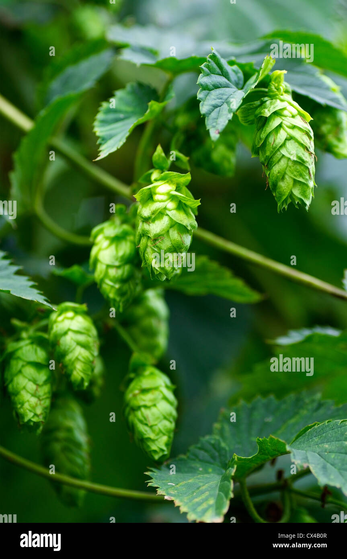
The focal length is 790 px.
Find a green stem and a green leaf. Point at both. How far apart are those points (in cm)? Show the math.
Green stem: at (249, 503), depth ≈ 23.8 cm
Green leaf: at (35, 153), depth ≈ 27.5 cm
Difference in the image plane ≈ 13.3 cm
Depth difference = 27.5 − 23.8 = 3.7 cm
Total distance = √(difference in the image plane² + depth difference²) = √(13.3² + 3.7²) = 13.8 cm
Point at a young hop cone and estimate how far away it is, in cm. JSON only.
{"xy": [283, 144], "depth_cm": 20.6}
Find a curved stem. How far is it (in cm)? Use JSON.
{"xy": [58, 228], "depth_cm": 30.1}
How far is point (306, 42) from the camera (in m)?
0.245
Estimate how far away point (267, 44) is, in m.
0.249
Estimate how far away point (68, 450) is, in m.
0.250
